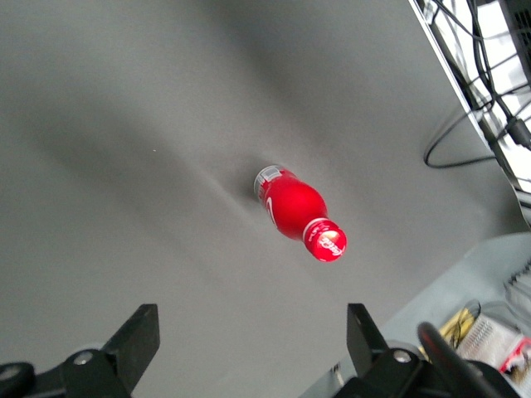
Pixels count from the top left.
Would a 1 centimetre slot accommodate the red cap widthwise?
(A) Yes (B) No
B
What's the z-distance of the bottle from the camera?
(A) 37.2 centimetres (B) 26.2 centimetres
B
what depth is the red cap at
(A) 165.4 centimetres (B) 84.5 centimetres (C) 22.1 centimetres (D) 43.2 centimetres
C
